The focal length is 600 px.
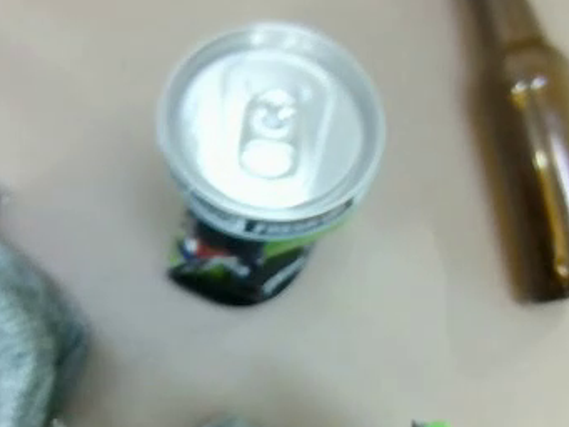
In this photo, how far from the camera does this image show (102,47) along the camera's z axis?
270mm

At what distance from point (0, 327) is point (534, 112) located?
0.23 meters

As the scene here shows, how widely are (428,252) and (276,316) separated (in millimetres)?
80

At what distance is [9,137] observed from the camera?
253mm

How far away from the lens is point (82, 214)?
0.25 metres

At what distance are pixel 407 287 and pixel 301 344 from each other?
0.189 feet

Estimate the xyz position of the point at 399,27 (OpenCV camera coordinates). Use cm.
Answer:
(6.1, -9.8, 30.7)

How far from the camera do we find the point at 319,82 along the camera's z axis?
0.496ft

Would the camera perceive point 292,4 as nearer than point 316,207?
No

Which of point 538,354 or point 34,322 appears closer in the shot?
point 34,322

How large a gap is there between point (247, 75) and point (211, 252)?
0.08m

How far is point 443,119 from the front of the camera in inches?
11.82

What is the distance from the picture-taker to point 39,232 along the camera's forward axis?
24.7 cm

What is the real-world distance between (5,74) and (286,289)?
0.16 metres

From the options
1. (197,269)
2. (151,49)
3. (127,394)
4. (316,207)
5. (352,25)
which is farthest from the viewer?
(352,25)

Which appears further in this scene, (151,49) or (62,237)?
(151,49)

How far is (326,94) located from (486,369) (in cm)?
18.7

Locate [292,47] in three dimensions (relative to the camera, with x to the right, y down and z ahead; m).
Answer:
(0.003, -0.043, 0.152)

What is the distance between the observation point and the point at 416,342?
273mm

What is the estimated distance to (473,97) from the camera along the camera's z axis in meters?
0.31

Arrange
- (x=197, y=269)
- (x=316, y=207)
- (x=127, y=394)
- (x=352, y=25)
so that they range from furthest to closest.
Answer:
1. (x=352, y=25)
2. (x=127, y=394)
3. (x=197, y=269)
4. (x=316, y=207)

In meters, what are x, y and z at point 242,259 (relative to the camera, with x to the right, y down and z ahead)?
(-0.014, 0.016, 0.210)

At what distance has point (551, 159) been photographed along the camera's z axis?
0.842ft
